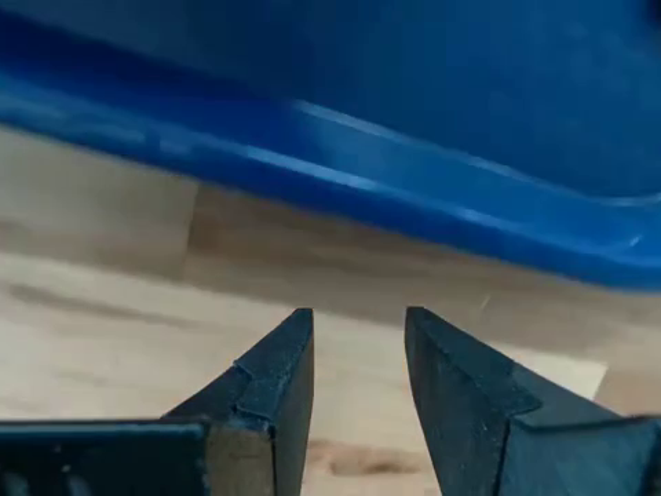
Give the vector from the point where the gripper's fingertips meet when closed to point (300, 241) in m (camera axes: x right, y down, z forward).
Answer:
(-0.017, -0.020, 0.019)

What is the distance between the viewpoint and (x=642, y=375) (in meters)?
0.160

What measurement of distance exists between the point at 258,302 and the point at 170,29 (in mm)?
75

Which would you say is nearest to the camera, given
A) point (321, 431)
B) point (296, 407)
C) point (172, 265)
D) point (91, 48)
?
point (296, 407)

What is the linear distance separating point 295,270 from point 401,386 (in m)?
0.054

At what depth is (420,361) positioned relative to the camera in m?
0.093

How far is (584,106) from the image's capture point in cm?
12.7

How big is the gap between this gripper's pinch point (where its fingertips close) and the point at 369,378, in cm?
4.2

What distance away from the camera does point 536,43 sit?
121 millimetres

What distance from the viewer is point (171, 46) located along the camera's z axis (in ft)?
0.352

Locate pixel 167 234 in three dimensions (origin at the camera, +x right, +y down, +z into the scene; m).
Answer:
(-0.045, -0.004, 0.123)

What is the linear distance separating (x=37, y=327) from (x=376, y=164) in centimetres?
10.5

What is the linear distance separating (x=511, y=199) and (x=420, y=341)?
2.14 inches

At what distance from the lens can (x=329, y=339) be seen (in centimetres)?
13.9

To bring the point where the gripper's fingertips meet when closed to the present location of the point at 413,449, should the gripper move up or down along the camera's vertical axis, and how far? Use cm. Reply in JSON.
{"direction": "down", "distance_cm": 5.2}

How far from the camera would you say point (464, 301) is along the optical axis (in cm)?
14.1

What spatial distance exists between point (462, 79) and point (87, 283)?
0.117 meters

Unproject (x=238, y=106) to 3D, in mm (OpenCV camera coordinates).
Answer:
(-23, -35, 109)

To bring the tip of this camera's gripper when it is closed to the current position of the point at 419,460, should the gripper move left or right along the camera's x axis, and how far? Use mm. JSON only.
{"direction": "right", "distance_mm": 23}

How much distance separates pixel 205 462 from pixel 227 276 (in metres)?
0.096

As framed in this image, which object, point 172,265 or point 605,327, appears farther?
point 605,327

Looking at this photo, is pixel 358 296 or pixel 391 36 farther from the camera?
pixel 358 296

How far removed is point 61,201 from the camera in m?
0.116

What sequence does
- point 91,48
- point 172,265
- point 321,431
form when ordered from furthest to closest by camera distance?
1. point 321,431
2. point 172,265
3. point 91,48

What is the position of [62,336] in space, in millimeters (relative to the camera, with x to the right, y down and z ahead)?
(-77, 26, 127)

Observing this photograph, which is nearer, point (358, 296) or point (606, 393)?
point (358, 296)

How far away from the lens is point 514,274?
14.1 centimetres
